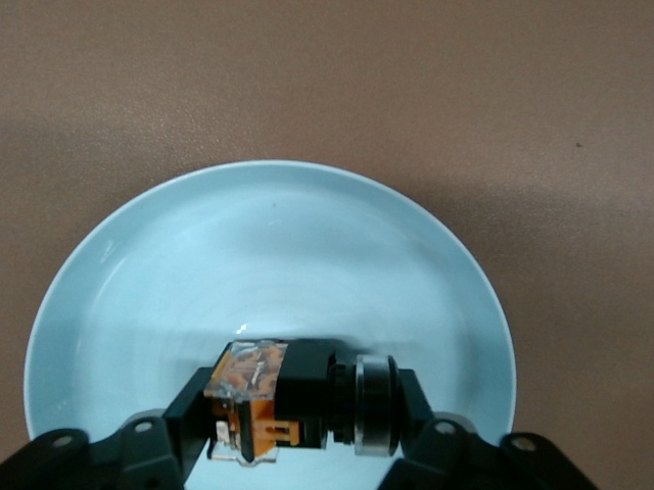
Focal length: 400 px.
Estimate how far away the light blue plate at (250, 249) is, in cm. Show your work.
Physical span ≈ 16.4 cm
Opposite edges: (44, 299), (498, 302)
Span in the image = √((498 - 44)² + (302 - 299)²) = 454 px
Distance from the camera = focal length × physical span / span in the image = 400 × 16.4 / 454 = 14.4 cm
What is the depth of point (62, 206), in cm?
15.1
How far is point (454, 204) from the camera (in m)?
0.160
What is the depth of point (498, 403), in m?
0.158
